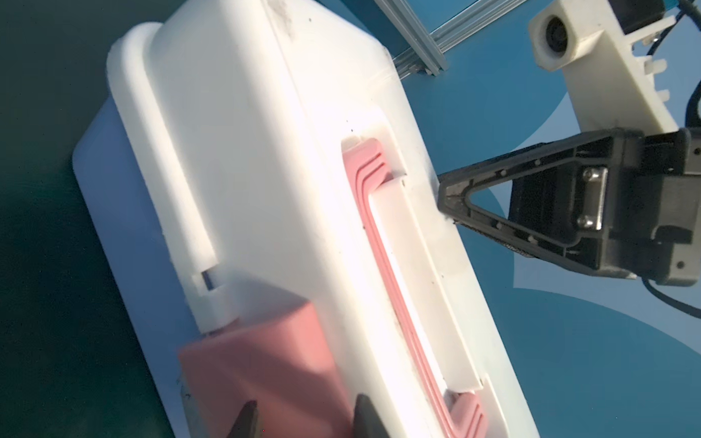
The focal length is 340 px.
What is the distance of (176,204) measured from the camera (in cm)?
10.6

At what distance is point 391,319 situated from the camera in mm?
106

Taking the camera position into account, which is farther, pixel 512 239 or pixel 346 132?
pixel 512 239

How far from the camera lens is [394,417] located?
0.100 meters

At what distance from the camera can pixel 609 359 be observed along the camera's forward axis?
1.865ft

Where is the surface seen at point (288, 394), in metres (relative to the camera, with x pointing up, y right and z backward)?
(-0.044, -0.017, -0.092)

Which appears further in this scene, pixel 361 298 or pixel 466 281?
pixel 466 281

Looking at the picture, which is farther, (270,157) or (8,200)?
(8,200)

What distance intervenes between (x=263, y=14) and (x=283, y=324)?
0.084 meters

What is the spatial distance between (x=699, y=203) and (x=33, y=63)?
0.305 meters

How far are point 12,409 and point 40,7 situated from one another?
0.579 feet

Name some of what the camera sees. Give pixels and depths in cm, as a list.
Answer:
- pink latch [258, 355]: 9.3 cm

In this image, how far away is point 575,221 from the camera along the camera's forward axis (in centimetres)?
17.5

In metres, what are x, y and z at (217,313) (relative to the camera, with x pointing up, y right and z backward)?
(-0.029, -0.044, -0.107)

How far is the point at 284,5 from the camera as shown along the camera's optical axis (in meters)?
0.108

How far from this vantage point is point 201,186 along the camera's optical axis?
10.6 centimetres

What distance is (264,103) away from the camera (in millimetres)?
95

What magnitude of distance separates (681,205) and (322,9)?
6.75 inches
